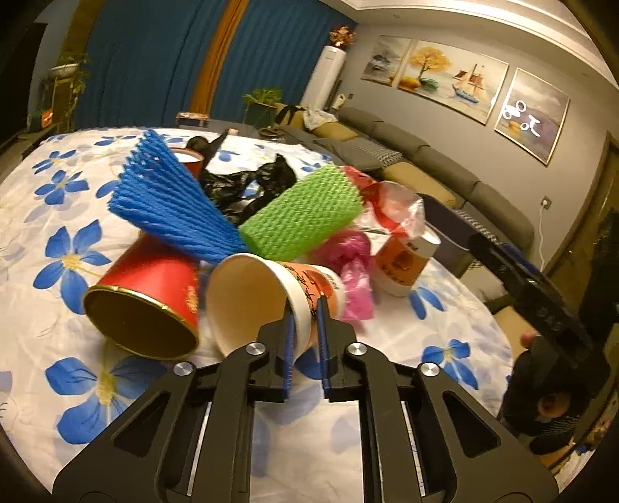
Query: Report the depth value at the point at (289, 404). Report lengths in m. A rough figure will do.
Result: 0.13 meters
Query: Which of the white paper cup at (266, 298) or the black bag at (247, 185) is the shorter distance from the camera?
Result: the white paper cup
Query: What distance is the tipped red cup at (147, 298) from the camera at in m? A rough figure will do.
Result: 0.09 meters
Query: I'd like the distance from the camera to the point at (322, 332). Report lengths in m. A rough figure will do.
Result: 0.09 meters
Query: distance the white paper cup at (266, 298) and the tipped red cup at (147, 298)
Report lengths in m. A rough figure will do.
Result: 0.08 meters
